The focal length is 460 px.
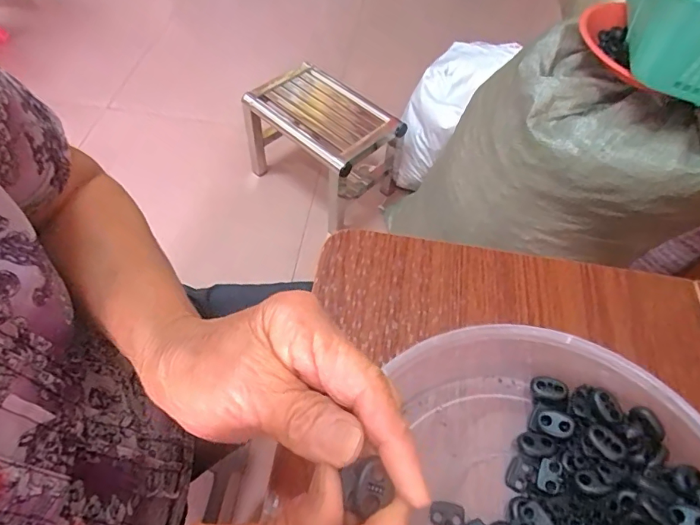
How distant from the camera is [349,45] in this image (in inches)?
66.76

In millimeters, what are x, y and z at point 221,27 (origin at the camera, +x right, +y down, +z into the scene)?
(-482, -882, 1730)

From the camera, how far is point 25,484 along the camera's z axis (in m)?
0.218

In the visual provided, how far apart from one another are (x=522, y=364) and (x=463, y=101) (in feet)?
2.368

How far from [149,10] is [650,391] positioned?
1.920m

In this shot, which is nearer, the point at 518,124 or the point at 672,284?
the point at 672,284

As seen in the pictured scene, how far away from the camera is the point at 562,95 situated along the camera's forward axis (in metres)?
0.516

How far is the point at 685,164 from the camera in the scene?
453 millimetres

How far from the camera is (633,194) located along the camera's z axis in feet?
1.588

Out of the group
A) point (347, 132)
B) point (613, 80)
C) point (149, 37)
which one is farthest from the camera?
point (149, 37)

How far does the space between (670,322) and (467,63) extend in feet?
2.483

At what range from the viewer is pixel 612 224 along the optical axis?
528 millimetres

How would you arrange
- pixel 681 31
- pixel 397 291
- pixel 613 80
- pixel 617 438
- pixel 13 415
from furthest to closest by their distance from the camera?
pixel 613 80 → pixel 681 31 → pixel 397 291 → pixel 617 438 → pixel 13 415

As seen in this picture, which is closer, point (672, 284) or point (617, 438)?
point (617, 438)

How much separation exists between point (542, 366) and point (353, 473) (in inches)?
6.52

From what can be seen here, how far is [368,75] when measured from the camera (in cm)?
172.9

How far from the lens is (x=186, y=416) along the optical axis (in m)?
0.191

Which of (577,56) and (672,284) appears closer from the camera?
(672,284)

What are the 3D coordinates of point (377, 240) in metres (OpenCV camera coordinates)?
(0.021, -0.017, 0.353)

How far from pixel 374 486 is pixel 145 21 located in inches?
75.58

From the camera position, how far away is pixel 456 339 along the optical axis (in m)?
0.269

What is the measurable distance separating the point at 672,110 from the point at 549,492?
456 millimetres

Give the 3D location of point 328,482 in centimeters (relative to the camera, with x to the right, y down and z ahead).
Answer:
(-0.8, 7.7, 16.1)
